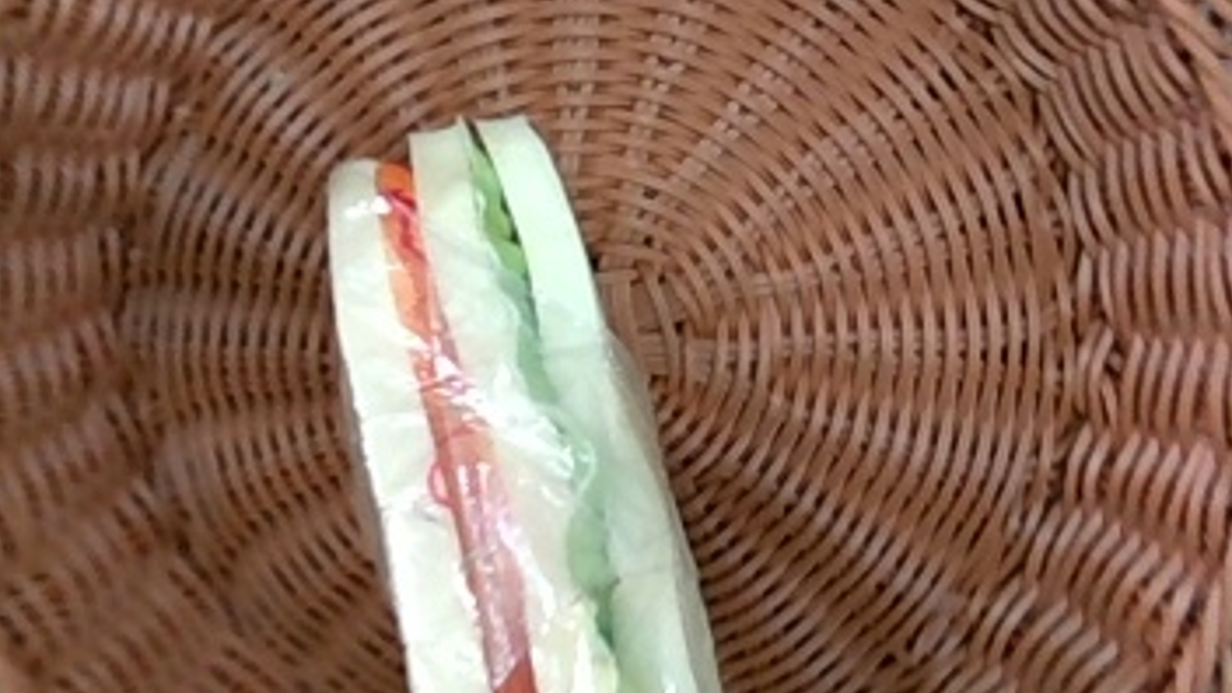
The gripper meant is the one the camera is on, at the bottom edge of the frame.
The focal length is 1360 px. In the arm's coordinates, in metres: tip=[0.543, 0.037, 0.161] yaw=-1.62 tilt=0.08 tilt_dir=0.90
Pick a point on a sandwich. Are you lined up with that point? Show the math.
Sandwich: at (523, 495)
Where the gripper would land: (537, 493)
Error right in the image ≈ -0.003 m
Error up in the image ≈ 0.000 m
Image right, in the arm's axes = (cos(yaw), sin(yaw)) = (cos(-1.62), sin(-1.62)) = (-0.049, -0.999)
Image up, in the arm's axes = (-sin(yaw), cos(yaw)) = (0.999, -0.049)
Move = error right · image right + error up · image up = -0.003 · (-0.049, -0.999) + 0.000 · (0.999, -0.049) = (0.000, 0.003) m
New position = tip + move = (0.543, 0.037) + (0.000, 0.003) = (0.543, 0.040) m
Length of the move = √(0.000² + 0.003²) = 0.003 m
Lined up (within 0.02 m)? 0.003 < 0.02, so yes
